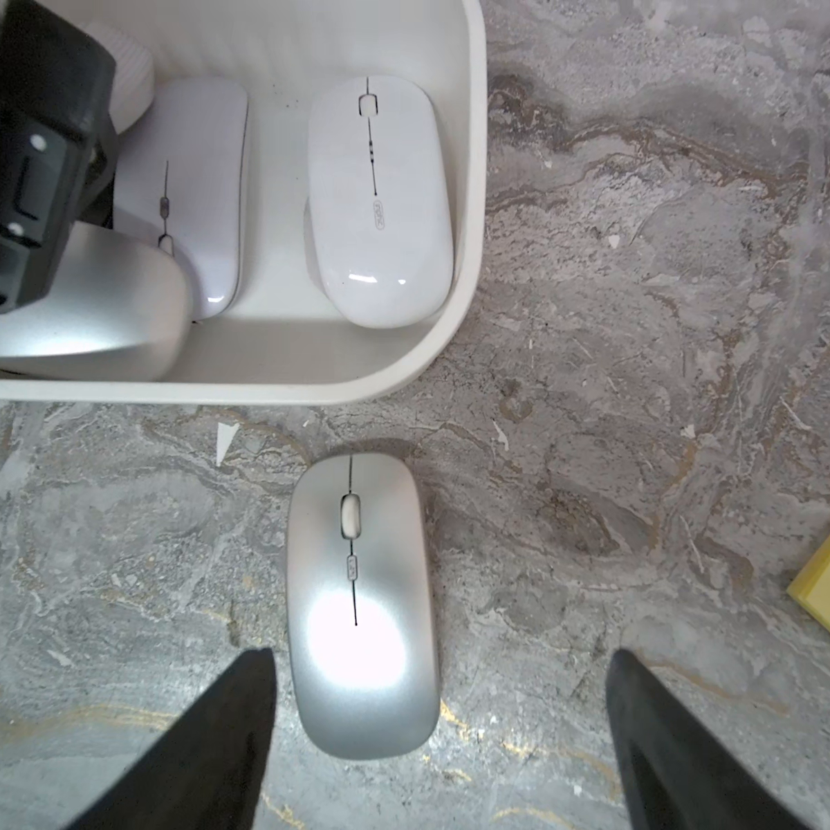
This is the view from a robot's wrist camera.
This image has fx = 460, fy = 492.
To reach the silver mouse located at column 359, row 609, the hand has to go left.
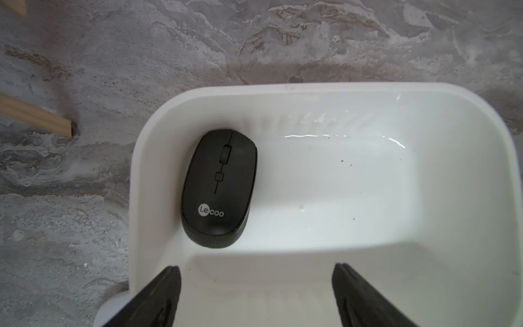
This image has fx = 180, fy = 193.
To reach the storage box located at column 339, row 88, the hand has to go right.
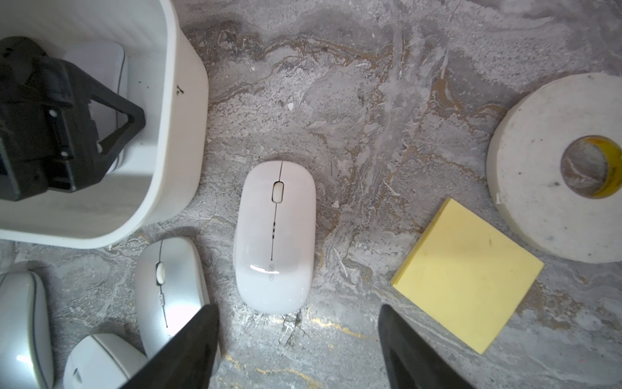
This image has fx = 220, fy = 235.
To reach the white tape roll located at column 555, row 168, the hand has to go right.
